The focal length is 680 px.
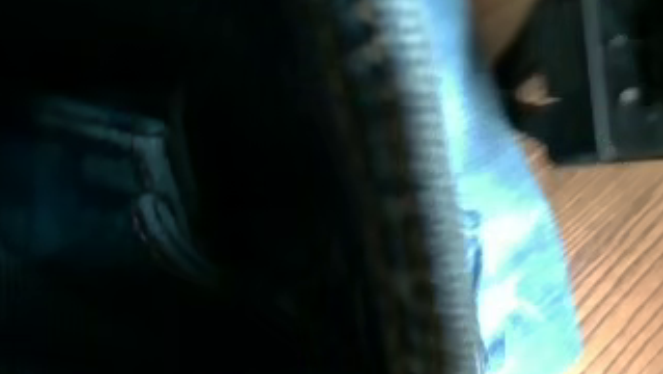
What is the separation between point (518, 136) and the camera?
27.5cm

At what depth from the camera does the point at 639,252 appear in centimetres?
31.3

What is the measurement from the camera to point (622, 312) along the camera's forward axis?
0.312 metres

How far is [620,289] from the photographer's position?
311 mm

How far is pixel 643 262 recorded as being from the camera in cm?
31.4

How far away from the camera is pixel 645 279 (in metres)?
0.315

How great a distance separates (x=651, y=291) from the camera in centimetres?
31.6

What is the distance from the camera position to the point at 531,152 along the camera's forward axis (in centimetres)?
29.1

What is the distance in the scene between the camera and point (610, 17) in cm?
17.6
